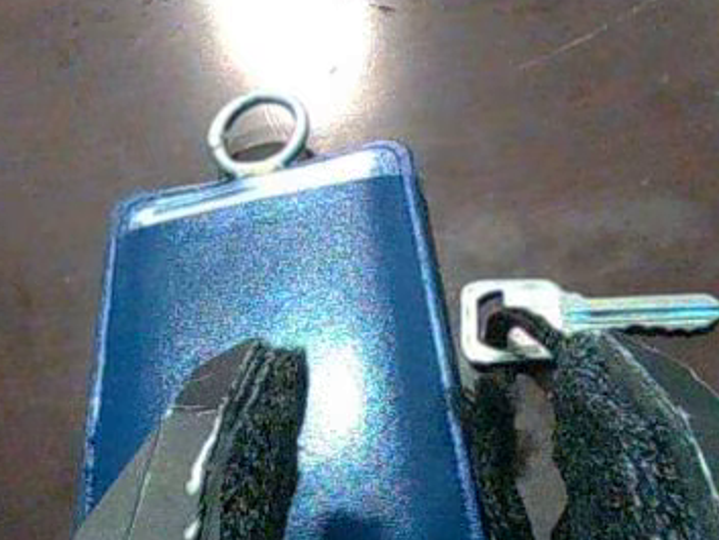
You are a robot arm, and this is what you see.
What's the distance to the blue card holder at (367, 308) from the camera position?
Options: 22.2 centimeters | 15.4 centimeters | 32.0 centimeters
15.4 centimeters
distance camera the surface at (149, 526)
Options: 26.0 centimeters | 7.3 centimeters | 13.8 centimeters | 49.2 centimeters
7.3 centimeters
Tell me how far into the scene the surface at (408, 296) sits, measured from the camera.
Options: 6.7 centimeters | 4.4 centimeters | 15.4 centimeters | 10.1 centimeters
15.4 centimeters
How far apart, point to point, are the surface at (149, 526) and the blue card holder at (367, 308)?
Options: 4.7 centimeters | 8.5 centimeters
8.5 centimeters
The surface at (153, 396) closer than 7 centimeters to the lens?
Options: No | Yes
No
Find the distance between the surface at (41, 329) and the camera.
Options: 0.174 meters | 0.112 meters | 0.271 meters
0.174 meters
